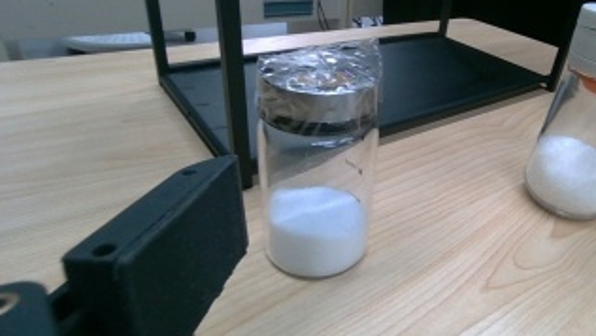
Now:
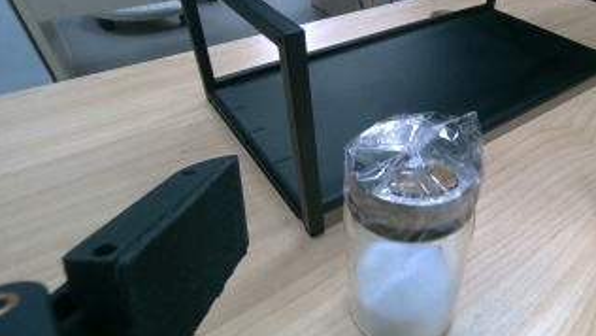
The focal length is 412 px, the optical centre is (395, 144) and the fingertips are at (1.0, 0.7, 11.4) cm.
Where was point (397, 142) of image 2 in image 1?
[307, 61]
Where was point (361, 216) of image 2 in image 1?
[265, 111]
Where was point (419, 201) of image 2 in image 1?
[316, 91]
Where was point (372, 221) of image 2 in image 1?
[274, 114]
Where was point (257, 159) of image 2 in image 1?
[197, 128]
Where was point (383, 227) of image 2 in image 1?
[283, 118]
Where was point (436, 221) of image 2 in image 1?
[331, 113]
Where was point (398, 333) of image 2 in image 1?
[308, 259]
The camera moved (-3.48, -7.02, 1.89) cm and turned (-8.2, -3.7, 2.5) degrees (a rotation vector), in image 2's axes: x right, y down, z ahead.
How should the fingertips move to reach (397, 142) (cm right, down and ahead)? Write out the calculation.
In image 1: (307, 61)
Lens distortion: small
With the camera's turn undone = (307, 61) rotated by (8.2, 3.7, -2.5) degrees = (327, 2)
Shift in y = 2 − 142 = -140 px
Pixels from centre = 2 − 144 = -142 px
Depth = (focal length × move down − pixels from centre × move ahead) / shift = (412 × (-7.02) − (-142) × 1.89) / (-140) = (-2892.24 − (-268.38)) / (-140) = -2623.86 / (-140) = 18.7 cm
Right of the camera = (x − centre x) × depth / focal length = (397 − 395) × 18.7 / 412 = 0.1 cm
Down from the camera = (y − centre y) × depth / focal length = (142 − 144) × 18.7 / 412 = -0.1 cm
From the fingertips = (right, down, depth) − fingertips = (0.1, -0.1, 18.7) − (1.0, 0.7, 11.4) = (-0.9, -0.8, 7.3) cm
Would the fingertips close on that exact spot? no
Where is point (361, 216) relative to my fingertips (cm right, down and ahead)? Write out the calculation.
In image 1: (265, 111)
Lens distortion: small
With the camera's turn undone = (265, 111) rotated by (8.2, 3.7, -2.5) degrees = (289, 57)
Shift in y = 57 − 216 = -159 px
Pixels from centre = 57 − 144 = -87 px
Depth = (focal length × move down − pixels from centre × move ahead) / shift = (412 × (-7.02) − (-87) × 1.89) / (-159) = (-2892.24 − (-164.43)) / (-159) = -2727.81 / (-159) = 17.2 cm
Right of the camera = (x − centre x) × depth / focal length = (361 − 395) × 17.2 / 412 = -1.4 cm
Down from the camera = (y − centre y) × depth / focal length = (216 − 144) × 17.2 / 412 = 3.0 cm
From the fingertips = (right, down, depth) − fingertips = (-1.4, 3.0, 17.2) − (1.0, 0.7, 11.4) = (-2.4, 2.3, 5.8) cm
Would the fingertips close on that exact spot? no
